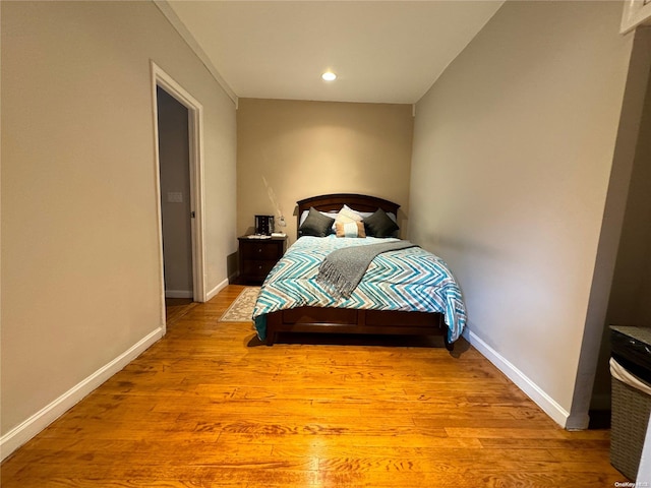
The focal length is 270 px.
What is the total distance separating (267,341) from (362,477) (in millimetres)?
1230

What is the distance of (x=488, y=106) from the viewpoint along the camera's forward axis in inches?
82.4

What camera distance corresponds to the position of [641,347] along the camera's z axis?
1.05m

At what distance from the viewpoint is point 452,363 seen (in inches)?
77.3

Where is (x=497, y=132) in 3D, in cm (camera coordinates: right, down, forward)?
(124, -80, 197)

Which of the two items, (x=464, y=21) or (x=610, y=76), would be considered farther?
(x=464, y=21)

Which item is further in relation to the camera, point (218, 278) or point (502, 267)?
point (218, 278)

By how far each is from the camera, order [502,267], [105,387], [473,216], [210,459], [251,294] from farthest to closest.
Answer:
[251,294], [473,216], [502,267], [105,387], [210,459]

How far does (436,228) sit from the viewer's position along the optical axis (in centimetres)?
309

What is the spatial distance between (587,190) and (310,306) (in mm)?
1750

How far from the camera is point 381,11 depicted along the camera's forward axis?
211 cm

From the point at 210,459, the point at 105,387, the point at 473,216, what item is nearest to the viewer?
the point at 210,459

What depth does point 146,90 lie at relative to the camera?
6.28 ft

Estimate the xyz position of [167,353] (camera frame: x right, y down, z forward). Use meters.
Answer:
(-1.15, 0.80, 1.99)

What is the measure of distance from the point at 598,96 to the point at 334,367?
203 centimetres

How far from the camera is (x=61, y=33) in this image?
1281 mm

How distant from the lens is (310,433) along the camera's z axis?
130 centimetres

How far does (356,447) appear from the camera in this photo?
1.22 meters

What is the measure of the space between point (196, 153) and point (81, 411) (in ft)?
7.47

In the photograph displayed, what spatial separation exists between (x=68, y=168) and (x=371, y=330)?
6.89 ft

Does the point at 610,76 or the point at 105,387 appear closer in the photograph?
the point at 610,76

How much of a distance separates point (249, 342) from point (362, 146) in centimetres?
317

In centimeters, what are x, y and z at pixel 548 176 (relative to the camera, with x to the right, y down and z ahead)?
(123, -37, 151)
